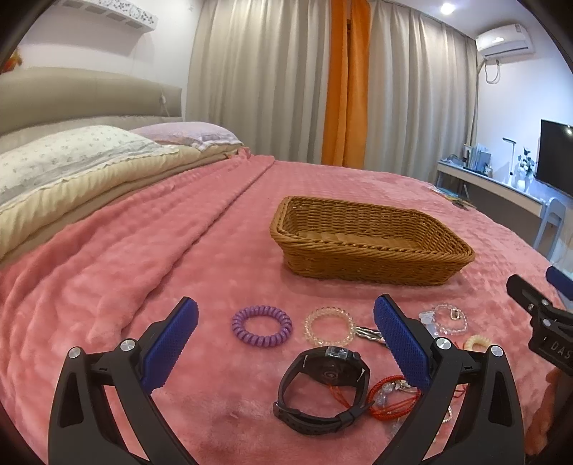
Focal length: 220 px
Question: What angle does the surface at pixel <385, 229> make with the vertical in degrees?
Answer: 31°

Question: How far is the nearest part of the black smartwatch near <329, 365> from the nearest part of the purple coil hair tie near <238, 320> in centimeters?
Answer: 3 centimetres

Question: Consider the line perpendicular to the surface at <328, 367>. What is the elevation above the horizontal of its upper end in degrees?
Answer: 10°

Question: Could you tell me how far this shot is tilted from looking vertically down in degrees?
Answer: 66°

